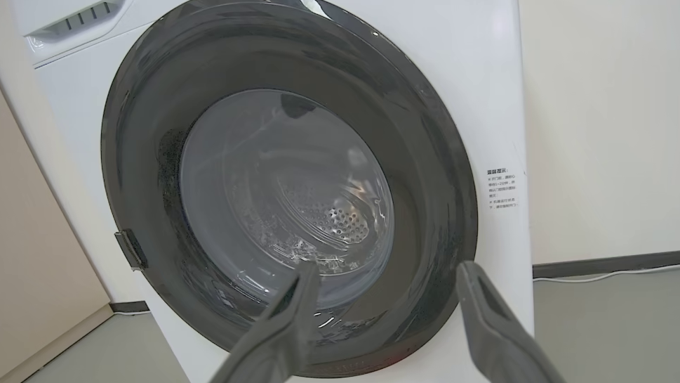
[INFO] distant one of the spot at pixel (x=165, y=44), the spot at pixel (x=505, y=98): The spot at pixel (x=165, y=44).
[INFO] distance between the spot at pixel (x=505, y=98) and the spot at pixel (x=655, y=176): 610 mm.
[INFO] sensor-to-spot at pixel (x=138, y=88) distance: 381 mm.
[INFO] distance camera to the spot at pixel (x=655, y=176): 629 mm.
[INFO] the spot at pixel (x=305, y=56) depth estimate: 320 mm.
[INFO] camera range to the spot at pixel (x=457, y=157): 299 mm.
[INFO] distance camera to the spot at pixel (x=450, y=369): 400 mm.
